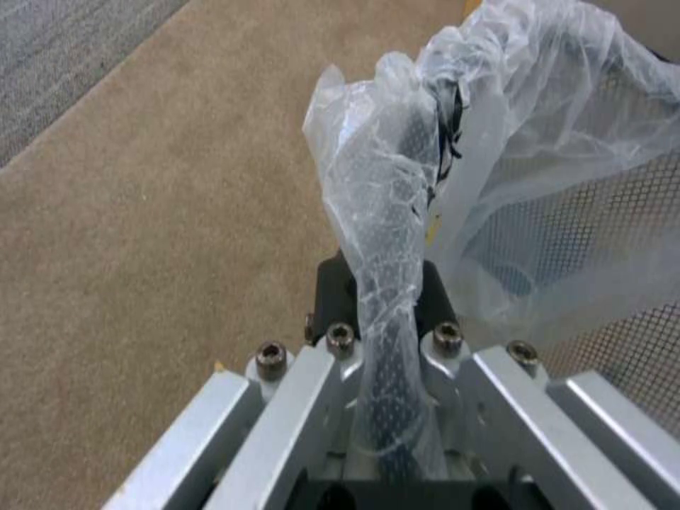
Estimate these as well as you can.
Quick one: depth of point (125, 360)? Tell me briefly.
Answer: About 13.9 in from the camera.
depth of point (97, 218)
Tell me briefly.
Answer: Close to 16.2 in.
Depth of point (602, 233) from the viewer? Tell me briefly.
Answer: Roughly 7.4 in.
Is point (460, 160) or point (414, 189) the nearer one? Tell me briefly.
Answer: Going with point (414, 189).
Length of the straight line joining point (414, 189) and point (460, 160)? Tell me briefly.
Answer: About 1.4 in, straight-line.
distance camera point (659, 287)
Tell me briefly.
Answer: I'd say 7.2 in.
